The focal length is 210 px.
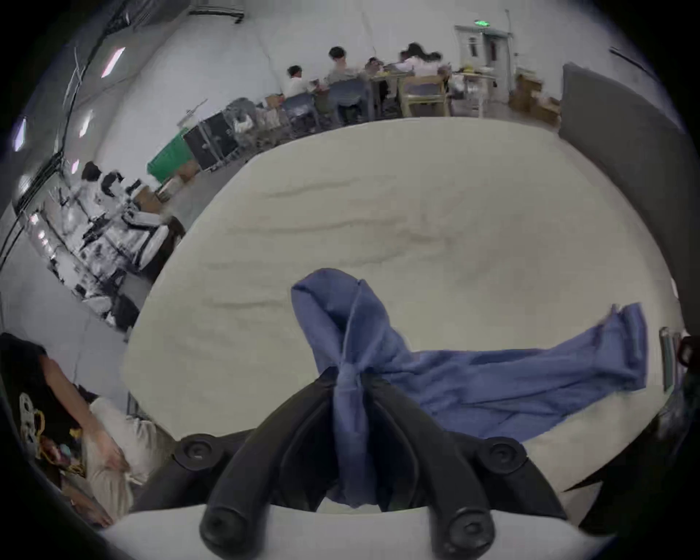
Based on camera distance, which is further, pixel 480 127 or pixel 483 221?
pixel 480 127

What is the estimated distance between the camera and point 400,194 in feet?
1.542

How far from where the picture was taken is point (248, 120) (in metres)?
2.286

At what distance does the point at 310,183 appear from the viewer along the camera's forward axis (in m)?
0.617

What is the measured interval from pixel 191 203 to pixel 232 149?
7.385ft

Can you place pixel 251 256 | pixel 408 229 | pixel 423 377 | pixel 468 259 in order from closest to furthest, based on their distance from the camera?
pixel 423 377
pixel 468 259
pixel 408 229
pixel 251 256

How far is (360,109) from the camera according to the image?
237.3cm

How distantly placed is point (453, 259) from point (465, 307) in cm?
9.3

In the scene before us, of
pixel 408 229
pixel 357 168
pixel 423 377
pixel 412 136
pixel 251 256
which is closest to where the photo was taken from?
pixel 423 377

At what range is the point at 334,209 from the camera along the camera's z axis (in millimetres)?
496

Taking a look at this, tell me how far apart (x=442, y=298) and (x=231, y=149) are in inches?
229.89

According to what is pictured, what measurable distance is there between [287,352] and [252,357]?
72 millimetres

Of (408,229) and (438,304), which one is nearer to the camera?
(438,304)

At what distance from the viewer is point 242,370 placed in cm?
31.1

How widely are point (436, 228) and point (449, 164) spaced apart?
304 mm

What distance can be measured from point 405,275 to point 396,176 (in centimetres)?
33.9

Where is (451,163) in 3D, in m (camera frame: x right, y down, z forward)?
(0.309, -0.357, 0.517)

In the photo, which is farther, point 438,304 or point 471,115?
point 471,115

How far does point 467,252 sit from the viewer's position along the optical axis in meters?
0.332

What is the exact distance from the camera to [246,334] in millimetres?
353

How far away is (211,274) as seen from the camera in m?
0.489

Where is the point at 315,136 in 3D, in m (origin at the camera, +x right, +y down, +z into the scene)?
(-0.207, -0.876, 1.050)

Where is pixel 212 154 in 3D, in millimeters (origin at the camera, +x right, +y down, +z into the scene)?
(-3139, -2900, 3457)
